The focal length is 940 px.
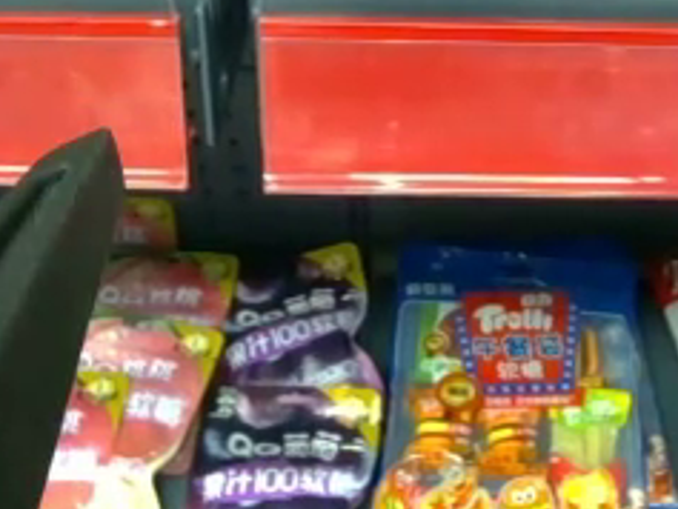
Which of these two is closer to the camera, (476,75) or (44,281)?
(44,281)

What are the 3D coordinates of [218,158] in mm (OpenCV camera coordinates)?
(-29, -24, 233)

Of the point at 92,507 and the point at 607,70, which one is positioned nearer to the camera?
the point at 607,70

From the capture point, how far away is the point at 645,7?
0.20 m

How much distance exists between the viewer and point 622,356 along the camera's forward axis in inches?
23.82

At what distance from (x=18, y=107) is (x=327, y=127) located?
0.238 feet

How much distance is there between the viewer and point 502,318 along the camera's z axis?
2.028 feet

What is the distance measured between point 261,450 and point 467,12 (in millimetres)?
423

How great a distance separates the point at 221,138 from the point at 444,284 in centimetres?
42.7

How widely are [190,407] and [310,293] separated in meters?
0.11

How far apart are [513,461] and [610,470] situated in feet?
0.19

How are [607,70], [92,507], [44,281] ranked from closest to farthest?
[44,281] < [607,70] < [92,507]

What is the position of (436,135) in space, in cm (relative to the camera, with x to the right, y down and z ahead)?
(2.3, -2.8, 21.8)

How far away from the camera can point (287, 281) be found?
2.182 ft

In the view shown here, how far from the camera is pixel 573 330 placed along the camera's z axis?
61.5 cm

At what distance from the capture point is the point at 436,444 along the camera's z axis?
568 millimetres

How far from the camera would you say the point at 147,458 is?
0.58 meters

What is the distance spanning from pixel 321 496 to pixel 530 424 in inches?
5.24

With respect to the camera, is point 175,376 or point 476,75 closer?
point 476,75

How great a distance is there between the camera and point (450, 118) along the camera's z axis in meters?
0.22

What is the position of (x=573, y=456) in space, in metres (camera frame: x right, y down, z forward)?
(0.141, 0.120, 0.555)

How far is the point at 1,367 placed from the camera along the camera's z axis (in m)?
0.09

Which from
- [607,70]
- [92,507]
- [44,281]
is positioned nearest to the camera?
[44,281]
